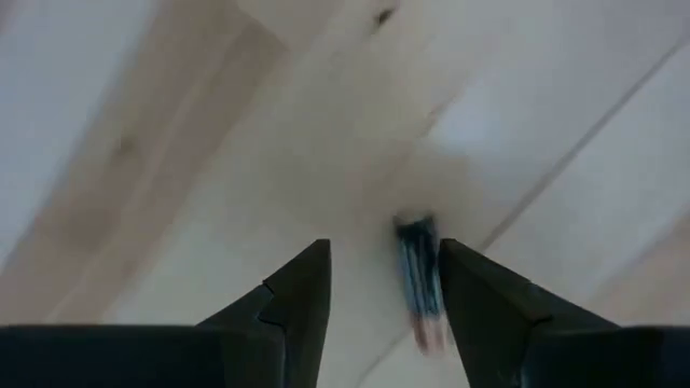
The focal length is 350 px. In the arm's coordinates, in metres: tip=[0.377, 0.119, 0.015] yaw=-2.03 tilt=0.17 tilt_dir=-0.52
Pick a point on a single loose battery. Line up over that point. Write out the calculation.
Single loose battery: at (419, 277)
Where the gripper would land: (378, 239)
Offset right in the picture ≈ 0.015 m
Offset up in the picture ≈ -0.013 m
Picture right, in the arm's axes = (cos(yaw), sin(yaw)) = (cos(-2.03), sin(-2.03)) = (-0.443, -0.896)
Picture up, in the arm's axes = (-sin(yaw), cos(yaw)) = (0.896, -0.443)
Move = offset right · picture right + offset up · picture up = 0.015 · (-0.443, -0.896) + (-0.013) · (0.896, -0.443) = (-0.018, -0.008) m
Target = tip + move = (0.377, 0.119) + (-0.018, -0.008) = (0.359, 0.111) m
Distance to move = √((-0.018)² + (-0.008)²) = 0.01970 m
Lined up before the move (within 0.02 m)? 0.01970 < 0.02, so yes
